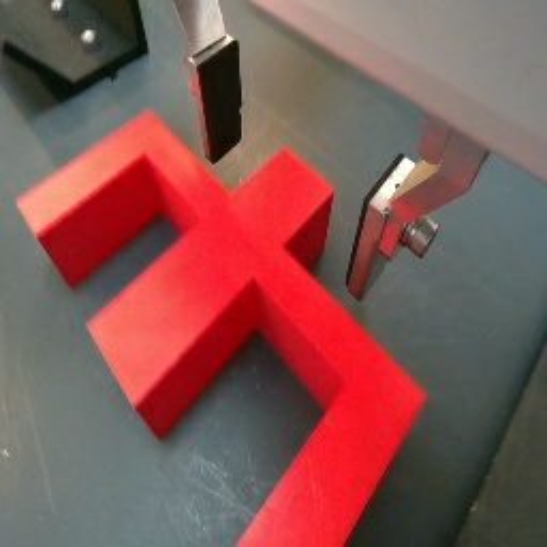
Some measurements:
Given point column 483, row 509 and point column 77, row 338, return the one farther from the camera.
point column 77, row 338
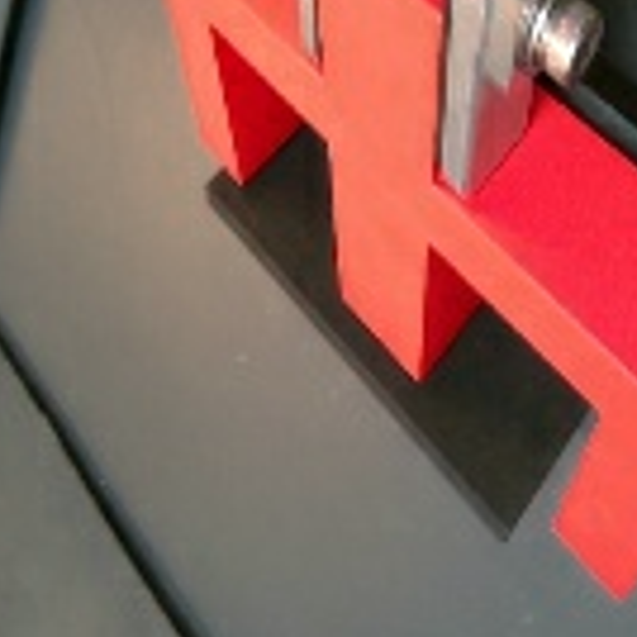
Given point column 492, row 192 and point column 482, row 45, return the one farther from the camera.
point column 492, row 192
